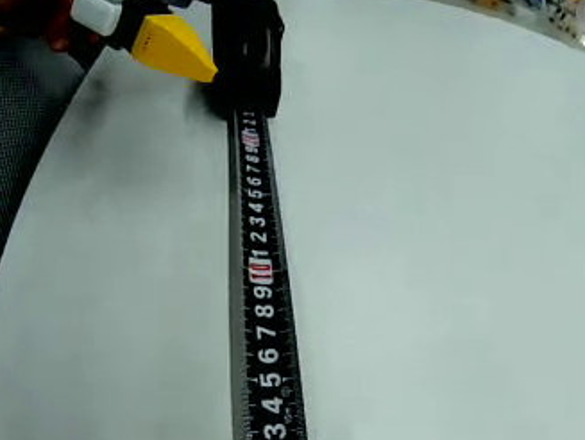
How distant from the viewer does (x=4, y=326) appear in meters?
0.150

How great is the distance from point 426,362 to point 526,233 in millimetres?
118

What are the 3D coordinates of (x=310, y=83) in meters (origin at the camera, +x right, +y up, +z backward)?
(0.015, 0.110, -0.289)

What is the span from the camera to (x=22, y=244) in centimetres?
18.3

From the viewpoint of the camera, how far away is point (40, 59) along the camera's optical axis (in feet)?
0.979

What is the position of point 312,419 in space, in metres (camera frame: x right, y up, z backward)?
(0.009, -0.078, -0.134)

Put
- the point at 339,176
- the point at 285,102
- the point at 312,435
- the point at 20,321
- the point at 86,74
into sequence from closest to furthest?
the point at 312,435 < the point at 20,321 < the point at 339,176 < the point at 285,102 < the point at 86,74

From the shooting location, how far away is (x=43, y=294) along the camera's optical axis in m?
0.163

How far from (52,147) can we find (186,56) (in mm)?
140

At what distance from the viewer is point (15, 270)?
17.1cm

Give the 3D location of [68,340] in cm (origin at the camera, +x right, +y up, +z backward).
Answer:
(-10.5, -5.2, -14.8)

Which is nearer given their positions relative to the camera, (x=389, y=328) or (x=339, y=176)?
(x=389, y=328)

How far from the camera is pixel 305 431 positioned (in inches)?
4.80

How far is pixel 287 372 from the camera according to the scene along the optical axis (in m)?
0.135

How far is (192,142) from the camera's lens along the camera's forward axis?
237 mm

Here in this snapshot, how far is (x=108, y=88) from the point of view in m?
0.290

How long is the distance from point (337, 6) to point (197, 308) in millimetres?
430

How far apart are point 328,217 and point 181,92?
0.538 feet

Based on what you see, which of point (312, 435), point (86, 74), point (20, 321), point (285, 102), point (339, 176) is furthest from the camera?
point (86, 74)

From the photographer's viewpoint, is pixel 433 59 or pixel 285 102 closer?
pixel 285 102

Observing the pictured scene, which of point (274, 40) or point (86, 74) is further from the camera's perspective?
point (86, 74)

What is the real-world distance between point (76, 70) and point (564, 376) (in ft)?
1.592

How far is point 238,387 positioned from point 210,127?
0.172m
